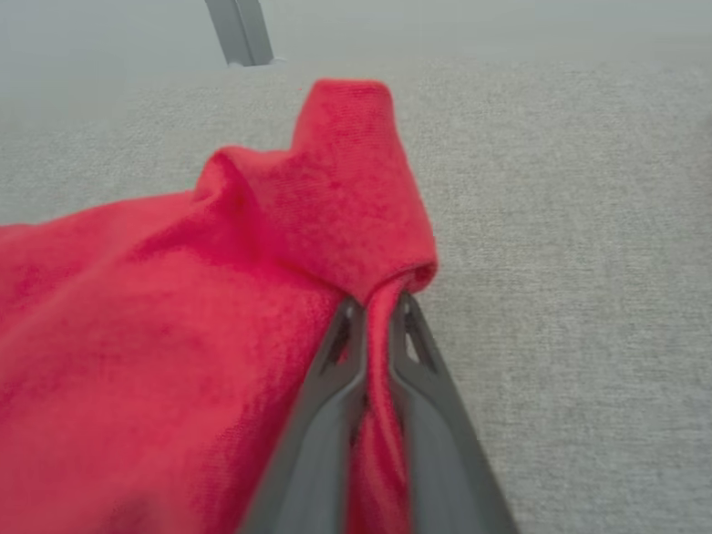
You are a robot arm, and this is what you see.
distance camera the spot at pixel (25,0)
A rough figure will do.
62 cm
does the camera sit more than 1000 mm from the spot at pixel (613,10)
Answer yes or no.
no
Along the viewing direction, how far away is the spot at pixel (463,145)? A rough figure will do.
24 cm
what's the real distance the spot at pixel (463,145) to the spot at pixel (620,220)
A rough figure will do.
9 cm
